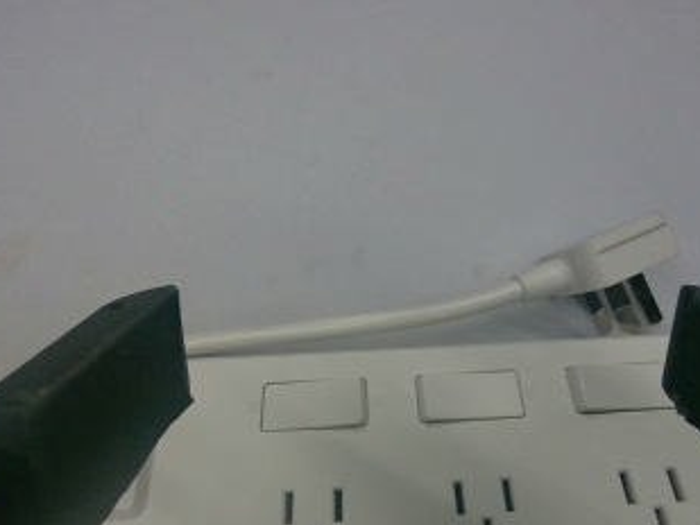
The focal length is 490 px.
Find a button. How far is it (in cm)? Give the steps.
Location: (467, 394)
Edges: (417, 399), (519, 393)
Apparent size = √((519 − 417)² + (399 − 393)²) = 102 px
Actual size ≈ 2.9 cm
Depth = focal length × actual size / apparent size = 490 × 2.9 / 102 = 13.9 cm
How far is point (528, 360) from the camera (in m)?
0.14
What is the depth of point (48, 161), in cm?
22.6
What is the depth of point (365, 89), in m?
0.25
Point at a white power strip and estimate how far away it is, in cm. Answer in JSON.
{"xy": [542, 471], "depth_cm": 12.8}
